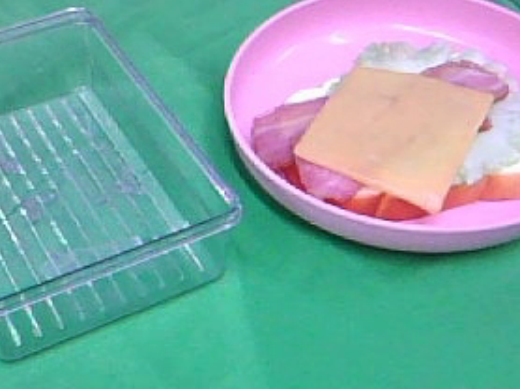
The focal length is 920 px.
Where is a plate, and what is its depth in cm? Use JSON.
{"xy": [309, 43], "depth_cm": 57.3}
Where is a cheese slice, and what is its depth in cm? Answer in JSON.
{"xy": [395, 131], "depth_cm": 49.3}
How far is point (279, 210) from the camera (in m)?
0.499
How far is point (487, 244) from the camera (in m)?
0.464
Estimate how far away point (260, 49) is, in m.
0.551
